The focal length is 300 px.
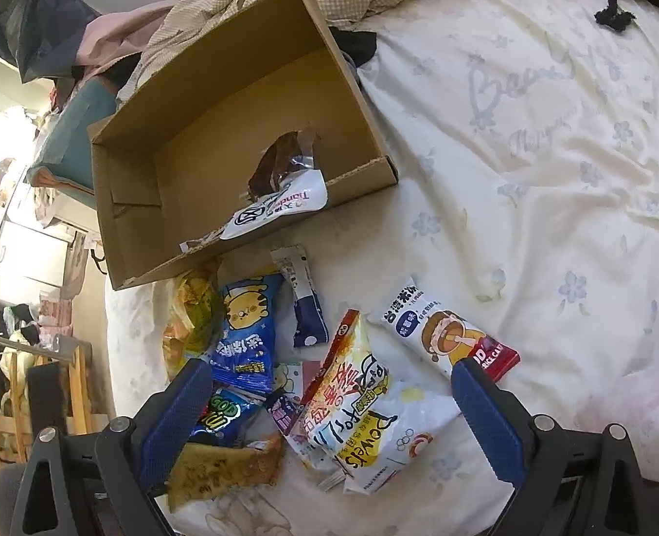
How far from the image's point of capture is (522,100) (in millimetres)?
196

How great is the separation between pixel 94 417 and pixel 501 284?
1.733 metres

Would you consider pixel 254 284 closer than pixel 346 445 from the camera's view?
No

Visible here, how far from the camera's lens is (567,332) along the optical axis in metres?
0.148

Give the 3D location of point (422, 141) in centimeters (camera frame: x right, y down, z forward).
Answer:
(7.9, -10.9, 23.3)

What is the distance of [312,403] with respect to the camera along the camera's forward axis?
172 millimetres

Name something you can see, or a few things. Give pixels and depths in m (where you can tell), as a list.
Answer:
- white floral bedsheet [561,157]: 0.165 m
- pink cushion [655,425]
- open cardboard box [227,114]: 0.297 m

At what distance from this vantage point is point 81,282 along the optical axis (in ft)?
5.451

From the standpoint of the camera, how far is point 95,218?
0.831m

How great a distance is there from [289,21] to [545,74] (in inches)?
9.83

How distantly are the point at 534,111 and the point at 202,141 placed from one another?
0.350m

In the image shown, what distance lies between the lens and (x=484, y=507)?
0.134 metres

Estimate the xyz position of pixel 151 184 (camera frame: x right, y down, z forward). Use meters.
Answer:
(-0.231, -0.110, 0.330)

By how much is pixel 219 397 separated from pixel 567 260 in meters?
0.285

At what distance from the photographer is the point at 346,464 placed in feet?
0.462

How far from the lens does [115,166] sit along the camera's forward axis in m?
0.276

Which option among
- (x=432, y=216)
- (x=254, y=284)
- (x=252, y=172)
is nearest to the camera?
(x=432, y=216)

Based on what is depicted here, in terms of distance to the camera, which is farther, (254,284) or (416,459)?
(254,284)
